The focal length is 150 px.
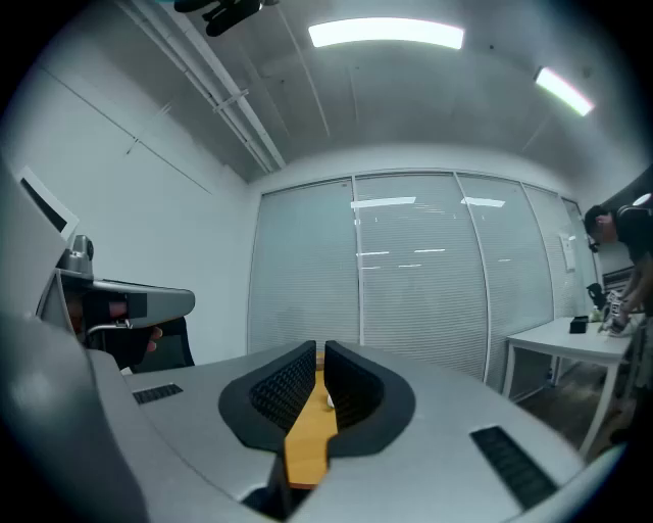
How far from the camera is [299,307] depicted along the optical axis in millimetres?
1204

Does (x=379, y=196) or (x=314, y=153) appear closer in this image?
(x=379, y=196)

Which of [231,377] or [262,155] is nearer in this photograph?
[231,377]

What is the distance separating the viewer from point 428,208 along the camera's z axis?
1102 millimetres

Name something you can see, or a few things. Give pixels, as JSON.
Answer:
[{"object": "table", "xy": [305, 449]}]

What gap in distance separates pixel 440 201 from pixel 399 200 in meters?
0.362

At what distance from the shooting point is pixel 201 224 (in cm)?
107.3

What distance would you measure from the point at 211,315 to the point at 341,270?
3.863ft

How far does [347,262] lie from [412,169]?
3.515ft

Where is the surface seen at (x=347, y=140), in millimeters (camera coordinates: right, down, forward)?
(242, -1386, 1456)

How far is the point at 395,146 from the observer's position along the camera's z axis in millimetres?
1295

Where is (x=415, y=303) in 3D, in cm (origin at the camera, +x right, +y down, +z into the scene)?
(63.4, 28.6, 98.0)

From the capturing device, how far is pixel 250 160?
1676 millimetres

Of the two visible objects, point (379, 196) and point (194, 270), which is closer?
point (194, 270)

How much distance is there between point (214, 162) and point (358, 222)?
1.510 m

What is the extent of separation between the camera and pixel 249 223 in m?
1.499

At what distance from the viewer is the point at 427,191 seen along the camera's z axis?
44.56 inches

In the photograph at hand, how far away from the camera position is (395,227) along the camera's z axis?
114.8 centimetres
